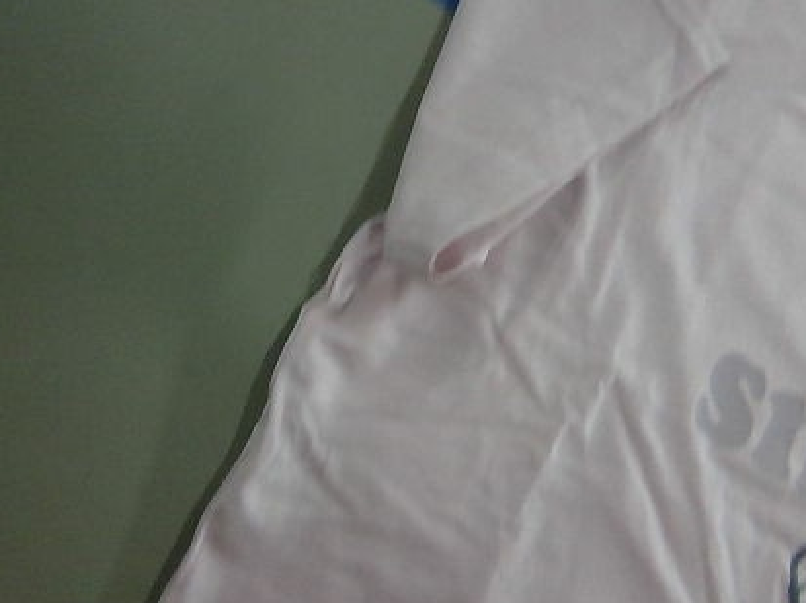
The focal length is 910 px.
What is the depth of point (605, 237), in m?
0.352
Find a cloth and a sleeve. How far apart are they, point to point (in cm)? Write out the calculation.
Cloth: pixel (646, 424), depth ≈ 33.5 cm
Sleeve: pixel (572, 43), depth ≈ 37.3 cm
Difference across the image ≈ 15.1 cm
Depth difference = 37.3 − 33.5 = 3.8 cm
Total distance = √(difference across the image² + depth difference²) = √(15.1² + 3.8²) = 15.6 cm
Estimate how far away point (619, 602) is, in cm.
31.4
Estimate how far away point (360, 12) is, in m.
0.352
